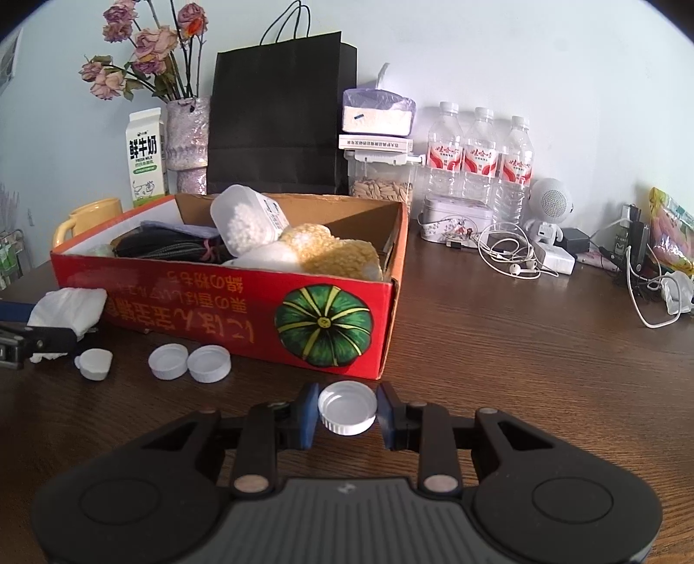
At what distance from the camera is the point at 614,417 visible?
170mm

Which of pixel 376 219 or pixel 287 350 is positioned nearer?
pixel 287 350

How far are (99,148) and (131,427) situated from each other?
1.00 m

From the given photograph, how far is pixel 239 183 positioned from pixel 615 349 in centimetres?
60.9

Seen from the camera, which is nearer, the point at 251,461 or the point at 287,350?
the point at 251,461

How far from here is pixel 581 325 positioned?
282mm

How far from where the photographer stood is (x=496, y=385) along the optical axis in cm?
20.6

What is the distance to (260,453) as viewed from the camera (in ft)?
0.22

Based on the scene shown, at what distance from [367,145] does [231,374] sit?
0.35 meters

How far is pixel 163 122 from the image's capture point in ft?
1.57

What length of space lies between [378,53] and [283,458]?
61.8 centimetres

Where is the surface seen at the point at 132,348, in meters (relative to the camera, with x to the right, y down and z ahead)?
(-0.172, 0.028, 0.215)

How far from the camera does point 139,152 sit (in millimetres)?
470

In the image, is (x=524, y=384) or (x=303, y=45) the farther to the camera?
(x=303, y=45)

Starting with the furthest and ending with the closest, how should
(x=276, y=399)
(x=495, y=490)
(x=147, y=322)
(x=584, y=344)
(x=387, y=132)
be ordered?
1. (x=387, y=132)
2. (x=584, y=344)
3. (x=147, y=322)
4. (x=276, y=399)
5. (x=495, y=490)

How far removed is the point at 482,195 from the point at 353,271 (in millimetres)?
367

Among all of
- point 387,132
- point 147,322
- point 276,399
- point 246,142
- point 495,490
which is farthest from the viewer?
point 246,142

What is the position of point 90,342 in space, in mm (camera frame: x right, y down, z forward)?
(-224, 26, 213)

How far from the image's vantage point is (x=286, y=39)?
444 millimetres

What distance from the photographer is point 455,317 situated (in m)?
0.28

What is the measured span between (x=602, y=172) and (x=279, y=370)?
652mm

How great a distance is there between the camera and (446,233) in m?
0.45

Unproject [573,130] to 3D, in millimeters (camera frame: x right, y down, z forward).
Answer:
(412, -334, 411)
